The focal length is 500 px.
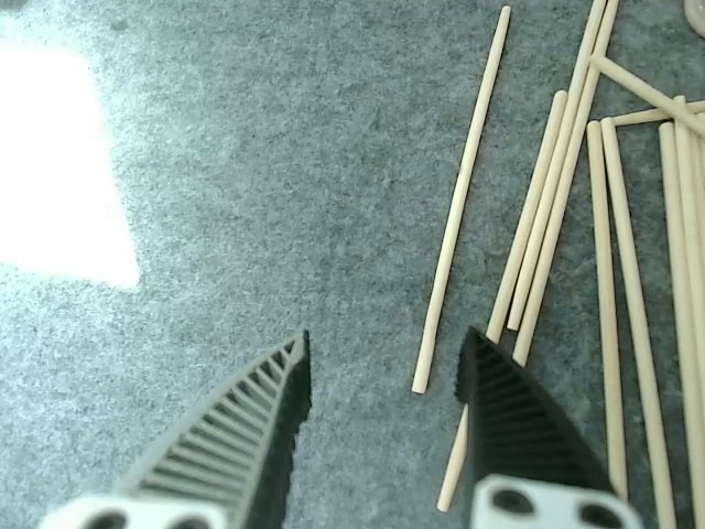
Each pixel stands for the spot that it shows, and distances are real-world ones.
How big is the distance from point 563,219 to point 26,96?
0.976 feet

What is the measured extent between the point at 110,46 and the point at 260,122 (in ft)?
0.35

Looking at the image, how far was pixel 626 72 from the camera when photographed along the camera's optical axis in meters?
0.23

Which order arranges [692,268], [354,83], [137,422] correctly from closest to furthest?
[692,268], [137,422], [354,83]

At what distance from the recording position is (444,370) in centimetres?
21.7

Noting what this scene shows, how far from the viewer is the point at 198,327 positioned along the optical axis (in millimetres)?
239

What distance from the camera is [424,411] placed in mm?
214

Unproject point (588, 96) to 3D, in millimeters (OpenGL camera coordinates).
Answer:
(110, 78, -231)

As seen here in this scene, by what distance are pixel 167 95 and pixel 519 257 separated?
202mm

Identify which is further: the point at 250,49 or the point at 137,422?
the point at 250,49

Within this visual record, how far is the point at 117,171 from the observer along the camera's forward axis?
0.27 m

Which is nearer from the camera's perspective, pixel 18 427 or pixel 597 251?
pixel 597 251

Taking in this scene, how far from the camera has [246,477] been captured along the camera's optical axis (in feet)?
0.27

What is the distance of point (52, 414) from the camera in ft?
0.79

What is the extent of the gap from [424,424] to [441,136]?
13.4 cm

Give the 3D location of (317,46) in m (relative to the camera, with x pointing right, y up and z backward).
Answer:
(-0.017, 0.115, -0.264)

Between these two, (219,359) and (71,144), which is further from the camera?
(71,144)

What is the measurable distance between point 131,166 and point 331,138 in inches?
4.23

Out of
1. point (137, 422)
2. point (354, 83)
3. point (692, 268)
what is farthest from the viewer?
point (354, 83)

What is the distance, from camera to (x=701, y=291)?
20.5 centimetres

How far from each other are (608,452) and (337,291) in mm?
129

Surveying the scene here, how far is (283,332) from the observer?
23.2cm

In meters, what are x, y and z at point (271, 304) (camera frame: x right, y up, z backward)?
(-0.038, -0.019, -0.236)
